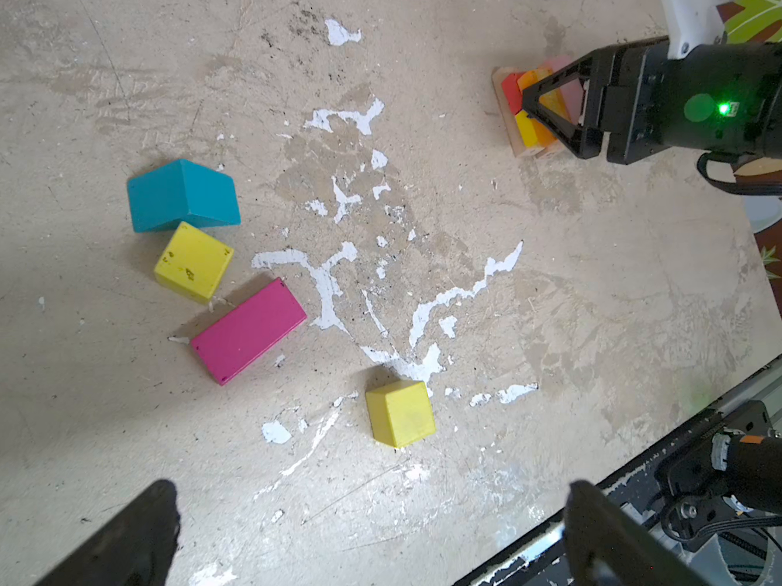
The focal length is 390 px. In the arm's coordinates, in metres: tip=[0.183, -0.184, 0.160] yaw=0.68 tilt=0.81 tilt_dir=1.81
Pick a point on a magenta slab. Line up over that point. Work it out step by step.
Magenta slab: pixel (242, 336)
Where the gripper would land: (259, 440)
Gap right in the image ≈ -0.016 m
Gap up in the image ≈ 0.054 m
Image right, in the arm's axes = (cos(yaw), sin(yaw)) = (cos(0.68), sin(0.68)) = (0.778, 0.629)
Image up, in the arm's axes = (-sin(yaw), cos(yaw)) = (-0.629, 0.778)
Move = gap right × image right + gap up × image up = -0.016 × (0.778, 0.629) + 0.054 × (-0.629, 0.778) = (-0.046, 0.032) m
Goal = tip + move = (0.183, -0.184) + (-0.046, 0.032) = (0.137, -0.152) m
Distance to move = √((-0.046)² + 0.032²) = 0.056 m
Lined up to begin with (within 0.02 m)? 0.056 ≥ 0.02, so no
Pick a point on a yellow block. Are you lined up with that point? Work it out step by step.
Yellow block: pixel (192, 265)
Where the gripper would land: (259, 440)
Gap right in the image ≈ -0.045 m
Gap up in the image ≈ 0.085 m
Image right, in the arm's axes = (cos(yaw), sin(yaw)) = (cos(0.68), sin(0.68)) = (0.778, 0.629)
Image up, in the arm's axes = (-sin(yaw), cos(yaw)) = (-0.629, 0.778)
Move = gap right × image right + gap up × image up = -0.045 × (0.778, 0.629) + 0.085 × (-0.629, 0.778) = (-0.088, 0.038) m
Goal = tip + move = (0.183, -0.184) + (-0.088, 0.038) = (0.095, -0.146) m
Distance to move = √((-0.088)² + 0.038²) = 0.096 m
Lined up (within 0.02 m)? 0.096 ≥ 0.02, so no
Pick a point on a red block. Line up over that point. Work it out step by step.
Red block: pixel (511, 90)
Where the gripper would land: (259, 440)
Gap right in the image ≈ 0.192 m
Gap up in the image ≈ 0.261 m
Image right, in the arm's axes = (cos(yaw), sin(yaw)) = (cos(0.68), sin(0.68)) = (0.778, 0.629)
Image up, in the arm's axes = (-sin(yaw), cos(yaw)) = (-0.629, 0.778)
Move = gap right × image right + gap up × image up = 0.192 × (0.778, 0.629) + 0.261 × (-0.629, 0.778) = (-0.015, 0.324) m
Goal = tip + move = (0.183, -0.184) + (-0.015, 0.324) = (0.168, 0.140) m
Distance to move = √((-0.015)² + 0.324²) = 0.324 m
Lined up to begin with (within 0.02 m)? 0.324 ≥ 0.02, so no
